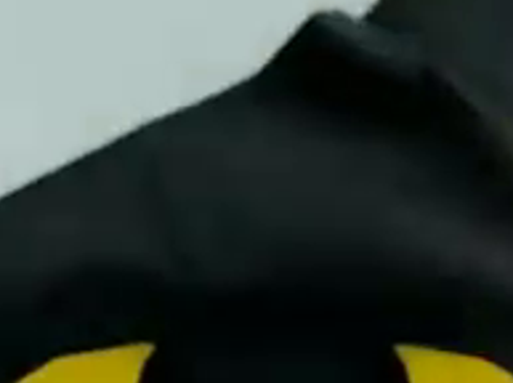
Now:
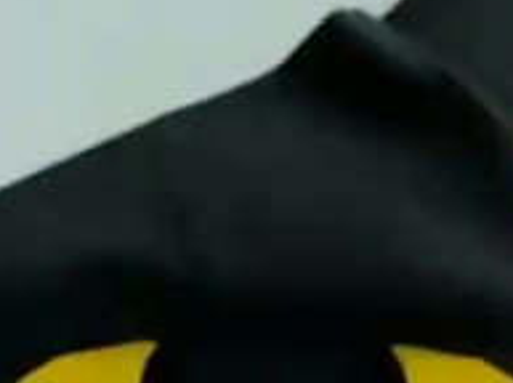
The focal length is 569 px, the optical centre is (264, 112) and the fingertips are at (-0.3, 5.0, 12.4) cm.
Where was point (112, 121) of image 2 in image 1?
[97, 130]
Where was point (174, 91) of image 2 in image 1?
[155, 99]
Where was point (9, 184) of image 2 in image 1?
[1, 196]
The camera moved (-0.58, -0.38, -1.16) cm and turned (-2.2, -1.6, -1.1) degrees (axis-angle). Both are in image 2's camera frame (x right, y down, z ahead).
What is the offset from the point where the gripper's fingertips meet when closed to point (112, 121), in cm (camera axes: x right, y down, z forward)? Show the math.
In image 1: (97, 130)
Lens distortion: too large to triangulate
Depth ≈ 16.4 cm
Right of the camera = (x − centre x) × depth / focal length = (112 − 264) × 16.4 / 569 = -4.4 cm
Down from the camera = (y − centre y) × depth / focal length = (121 − 112) × 16.4 / 569 = 0.3 cm
From the fingertips = (right, down, depth) − fingertips = (-4.4, 0.3, 16.4) − (-0.3, 5.0, 12.4) = (-4.1, -4.7, 4.0) cm
Would closing now pinch that exact spot? no
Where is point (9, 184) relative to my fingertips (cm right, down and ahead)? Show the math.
In image 1: (1, 196)
Lens distortion: too large to triangulate
Depth ≈ 14.3 cm
Right of the camera ≈ -7.0 cm
Down from the camera ≈ 2.0 cm
From the fingertips = (right, down, depth) − fingertips = (-7.0, 2.0, 14.3) − (-0.3, 5.0, 12.4) = (-6.7, -3.0, 1.9) cm
Would closing now pinch that exact spot? no
